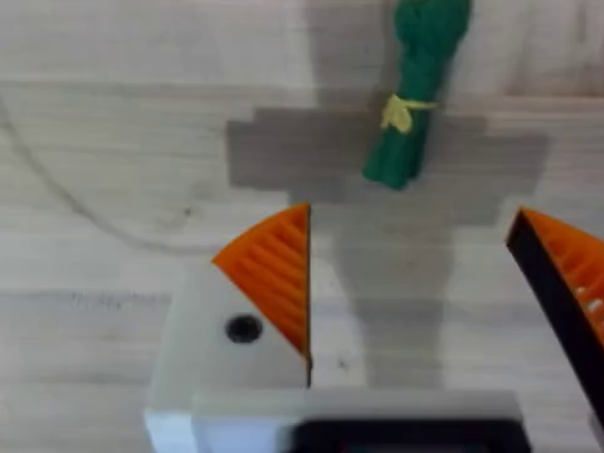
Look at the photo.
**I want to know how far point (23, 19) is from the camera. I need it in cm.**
23.8 centimetres or so.

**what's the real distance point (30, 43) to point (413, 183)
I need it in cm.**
Around 22.3 centimetres, point to point.

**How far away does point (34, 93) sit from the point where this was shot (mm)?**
Point (34, 93) sits about 252 millimetres away.

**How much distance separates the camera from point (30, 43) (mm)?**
Looks like 243 millimetres.

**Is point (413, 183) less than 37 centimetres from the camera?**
yes

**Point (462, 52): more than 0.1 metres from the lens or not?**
yes

